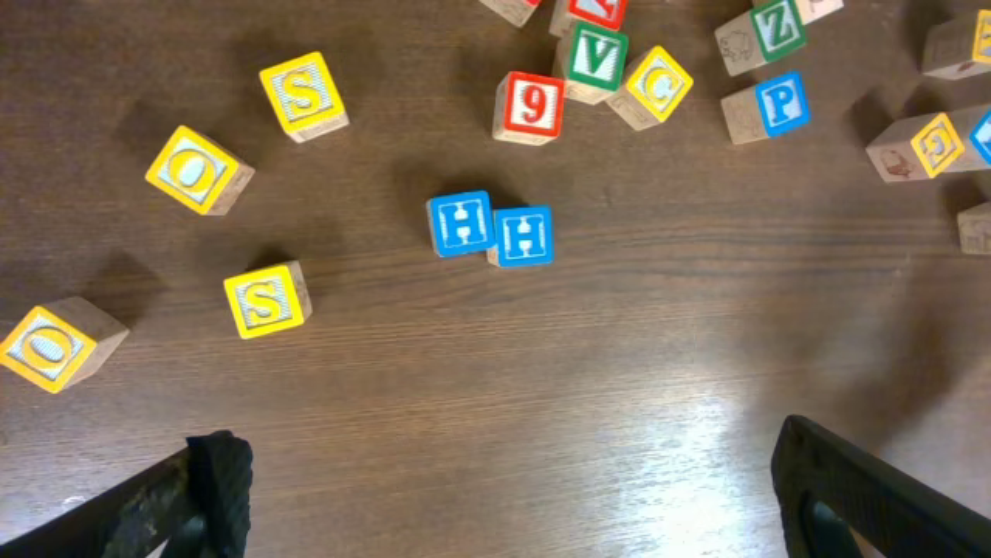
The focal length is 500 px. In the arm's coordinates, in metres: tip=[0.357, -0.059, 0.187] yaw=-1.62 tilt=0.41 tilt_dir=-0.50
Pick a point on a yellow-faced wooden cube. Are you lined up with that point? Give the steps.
Yellow-faced wooden cube: pixel (267, 292)
Spot straight below the gripper: (428, 308)
Offset right in the picture ≈ -0.080 m
Offset up in the picture ≈ 0.014 m
Picture right, in the arm's axes = (cos(yaw), sin(yaw)) = (cos(-1.62), sin(-1.62)) = (-0.049, -0.999)
Picture up, in the arm's axes = (-sin(yaw), cos(yaw)) = (0.999, -0.049)
Move = offset right × picture right + offset up × picture up = -0.080 × (-0.049, -0.999) + 0.014 × (0.999, -0.049) = (0.018, 0.079) m
Goal = tip + move = (0.357, -0.059) + (0.018, 0.079) = (0.375, 0.020) m
Length of the move = √(0.018² + 0.079²) = 0.081 m
Lined up (within 0.02 m)? 0.081 ≥ 0.02, so no
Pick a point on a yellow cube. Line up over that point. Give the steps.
Yellow cube: pixel (197, 172)
Spot straight below the gripper: (428, 308)
Offset right in the picture ≈ -0.109 m
Offset up in the picture ≈ 0.071 m
Picture right, in the arm's axes = (cos(yaw), sin(yaw)) = (cos(-1.62), sin(-1.62)) = (-0.049, -0.999)
Picture up, in the arm's axes = (-sin(yaw), cos(yaw)) = (0.999, -0.049)
Move = offset right × picture right + offset up × picture up = -0.109 × (-0.049, -0.999) + 0.071 × (0.999, -0.049) = (0.076, 0.105) m
Goal = tip + move = (0.357, -0.059) + (0.076, 0.105) = (0.433, 0.046) m
Length of the move = √(0.076² + 0.105²) = 0.130 m
Lined up before moving (within 0.02 m)? 0.130 ≥ 0.02, so no
